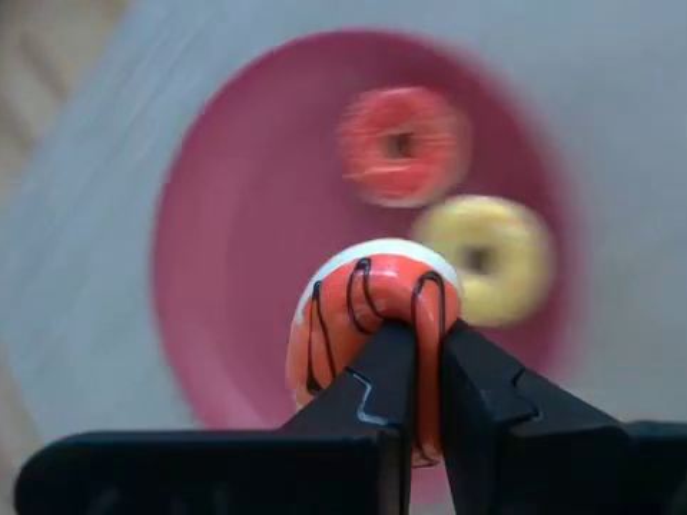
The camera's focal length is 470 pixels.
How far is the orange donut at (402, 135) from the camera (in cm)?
19.0
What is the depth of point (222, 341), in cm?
24.5
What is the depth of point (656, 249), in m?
0.174
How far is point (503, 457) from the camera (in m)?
0.060
